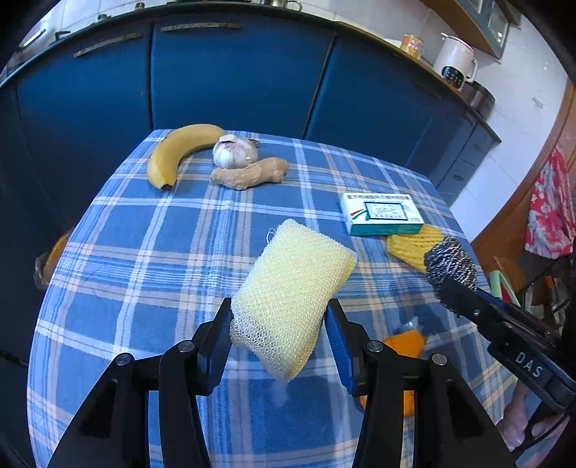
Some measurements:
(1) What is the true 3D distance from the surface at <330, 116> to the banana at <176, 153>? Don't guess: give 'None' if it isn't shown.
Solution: around 436 mm
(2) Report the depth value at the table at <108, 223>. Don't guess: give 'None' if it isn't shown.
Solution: around 172 mm
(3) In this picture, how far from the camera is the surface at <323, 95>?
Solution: around 447 mm
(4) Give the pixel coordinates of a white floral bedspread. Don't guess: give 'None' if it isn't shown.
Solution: None
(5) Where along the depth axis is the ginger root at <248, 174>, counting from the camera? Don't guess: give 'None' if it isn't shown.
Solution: around 228 mm
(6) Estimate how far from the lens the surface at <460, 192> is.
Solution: around 1088 mm
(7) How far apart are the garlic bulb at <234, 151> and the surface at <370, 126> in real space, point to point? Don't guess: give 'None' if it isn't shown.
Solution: around 517 mm
